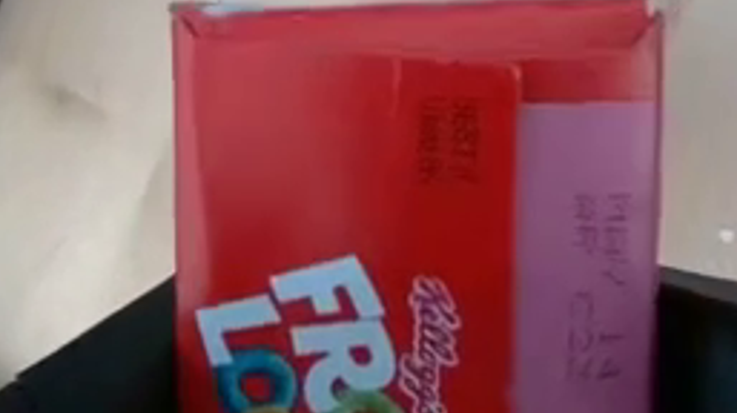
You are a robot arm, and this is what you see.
As far as I can tell, point column 248, row 210 is 7.9 cm from the camera.
As the crow flies, point column 308, row 35 to point column 248, row 210 is 1.6 cm.
The camera is separated from point column 345, row 388 by 8.1 cm.
